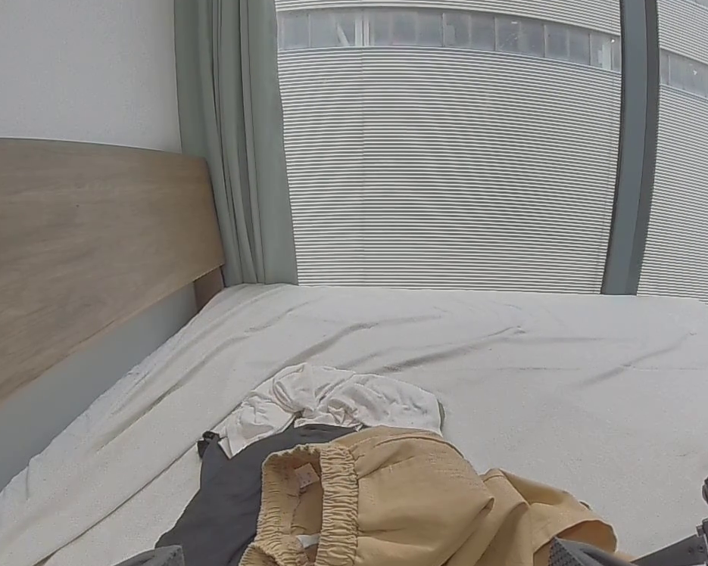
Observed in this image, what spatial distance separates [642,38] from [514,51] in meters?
0.526

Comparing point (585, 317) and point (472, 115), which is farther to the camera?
point (472, 115)

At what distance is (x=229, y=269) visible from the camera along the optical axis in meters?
1.425

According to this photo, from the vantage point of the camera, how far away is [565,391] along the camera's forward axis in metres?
0.663

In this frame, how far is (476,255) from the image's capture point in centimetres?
149.7

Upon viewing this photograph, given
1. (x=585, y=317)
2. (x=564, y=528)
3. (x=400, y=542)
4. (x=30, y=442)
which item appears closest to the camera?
(x=400, y=542)

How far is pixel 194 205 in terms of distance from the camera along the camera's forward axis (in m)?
1.214

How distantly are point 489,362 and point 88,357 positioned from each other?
2.727ft

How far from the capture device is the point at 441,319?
105.2cm

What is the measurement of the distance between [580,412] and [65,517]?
79.4 cm

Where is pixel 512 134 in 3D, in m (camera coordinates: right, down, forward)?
(0.586, -0.573, 1.402)

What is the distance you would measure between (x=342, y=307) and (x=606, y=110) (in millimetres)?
1311

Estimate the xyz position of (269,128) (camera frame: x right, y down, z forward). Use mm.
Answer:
(-280, -524, 1287)

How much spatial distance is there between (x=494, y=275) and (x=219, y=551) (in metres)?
1.415

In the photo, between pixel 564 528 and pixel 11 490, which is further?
pixel 11 490

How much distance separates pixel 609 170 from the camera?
4.647ft

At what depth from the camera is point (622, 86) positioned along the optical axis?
1342 millimetres

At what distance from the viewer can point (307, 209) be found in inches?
58.69

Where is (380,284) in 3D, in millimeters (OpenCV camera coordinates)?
(104, 6, 1534)

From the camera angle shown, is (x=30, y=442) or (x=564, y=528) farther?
(x=30, y=442)

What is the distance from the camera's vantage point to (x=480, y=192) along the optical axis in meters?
1.452

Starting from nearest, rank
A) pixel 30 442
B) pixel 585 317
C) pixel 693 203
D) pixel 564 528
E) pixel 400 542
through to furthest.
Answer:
pixel 400 542, pixel 564 528, pixel 30 442, pixel 585 317, pixel 693 203

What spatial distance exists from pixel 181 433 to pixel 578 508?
552 millimetres
